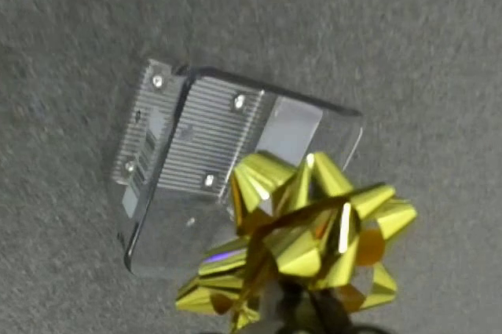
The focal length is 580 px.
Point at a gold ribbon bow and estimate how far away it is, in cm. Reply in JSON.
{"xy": [319, 225], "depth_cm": 15.4}
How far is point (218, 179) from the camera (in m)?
0.334
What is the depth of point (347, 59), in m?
0.347
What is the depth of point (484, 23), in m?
0.373
